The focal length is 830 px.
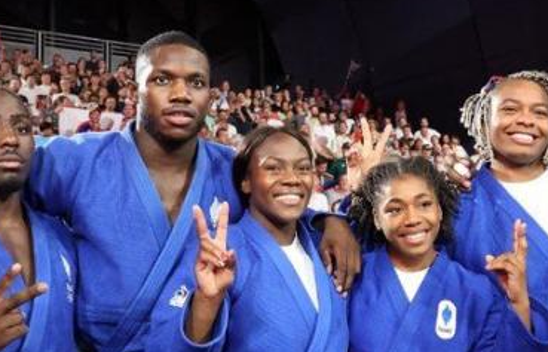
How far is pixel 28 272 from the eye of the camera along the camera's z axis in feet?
7.11

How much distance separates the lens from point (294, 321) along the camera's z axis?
89.2 inches

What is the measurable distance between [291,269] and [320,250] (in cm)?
16

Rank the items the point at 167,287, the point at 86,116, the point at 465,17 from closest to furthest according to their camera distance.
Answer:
the point at 167,287, the point at 86,116, the point at 465,17

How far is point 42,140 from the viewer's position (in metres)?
2.61

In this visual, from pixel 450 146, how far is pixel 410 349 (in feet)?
34.1

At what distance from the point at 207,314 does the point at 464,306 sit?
774mm

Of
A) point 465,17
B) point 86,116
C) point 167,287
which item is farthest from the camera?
point 465,17

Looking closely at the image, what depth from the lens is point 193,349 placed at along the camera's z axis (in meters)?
2.08

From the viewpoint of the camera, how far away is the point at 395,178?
2.49m

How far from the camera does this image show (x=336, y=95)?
16.1 metres

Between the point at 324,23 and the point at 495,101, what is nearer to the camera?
the point at 495,101

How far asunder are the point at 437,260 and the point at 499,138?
1.39ft

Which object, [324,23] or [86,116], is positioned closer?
[86,116]

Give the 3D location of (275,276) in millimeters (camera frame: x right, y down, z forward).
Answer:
(6, 277, 2320)

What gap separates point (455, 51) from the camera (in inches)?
573

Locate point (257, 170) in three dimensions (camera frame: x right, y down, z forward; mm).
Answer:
(-46, -18, 2444)

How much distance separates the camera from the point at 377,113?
15329mm

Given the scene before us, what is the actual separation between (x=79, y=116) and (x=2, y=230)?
295 inches

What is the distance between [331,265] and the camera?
2418 millimetres

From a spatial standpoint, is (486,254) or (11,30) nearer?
(486,254)

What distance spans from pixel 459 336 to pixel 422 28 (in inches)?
513

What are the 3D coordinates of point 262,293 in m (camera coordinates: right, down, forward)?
(-0.03, 0.32, 2.29)
